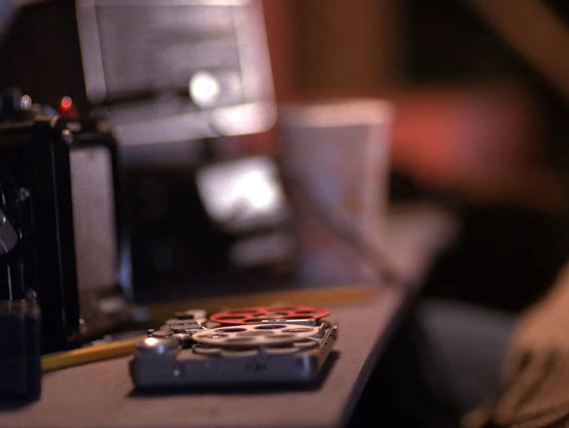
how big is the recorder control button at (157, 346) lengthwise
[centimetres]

2.0 cm

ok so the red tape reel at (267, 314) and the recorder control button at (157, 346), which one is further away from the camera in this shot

the red tape reel

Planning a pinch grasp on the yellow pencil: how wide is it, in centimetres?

0.8 cm

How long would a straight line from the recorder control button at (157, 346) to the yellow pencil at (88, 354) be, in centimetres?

9.9 cm

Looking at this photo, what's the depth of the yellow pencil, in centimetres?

66.3 cm

